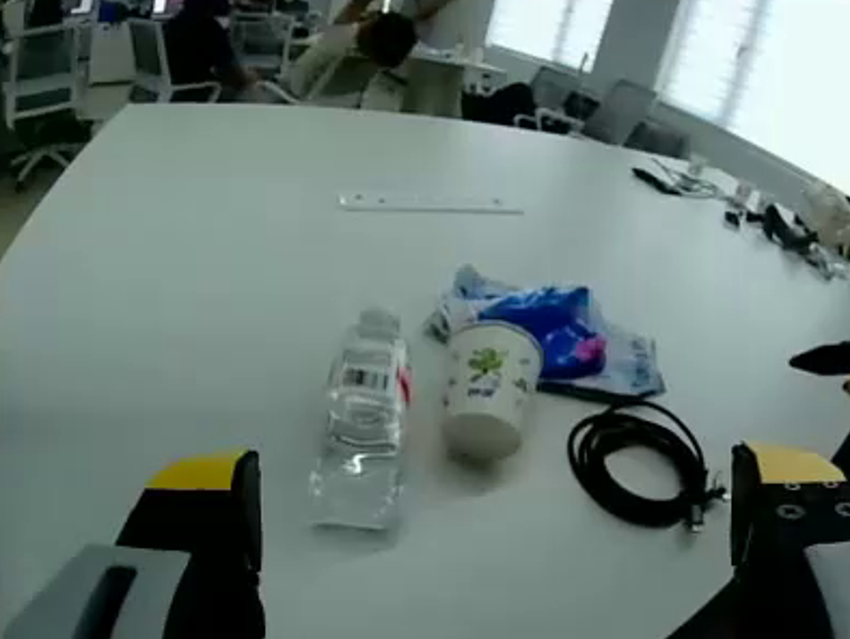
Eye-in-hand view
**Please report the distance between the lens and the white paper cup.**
Depth: 30.6 cm.

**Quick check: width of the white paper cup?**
Around 5.7 cm, I'd say.

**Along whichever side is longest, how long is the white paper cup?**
Around 9.9 cm, longest side.

